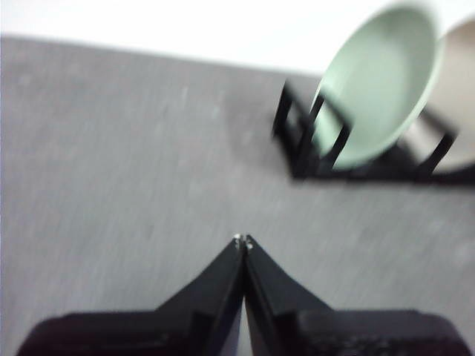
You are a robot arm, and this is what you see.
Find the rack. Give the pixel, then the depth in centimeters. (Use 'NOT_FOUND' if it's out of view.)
x=312, y=148, 41 centimetres
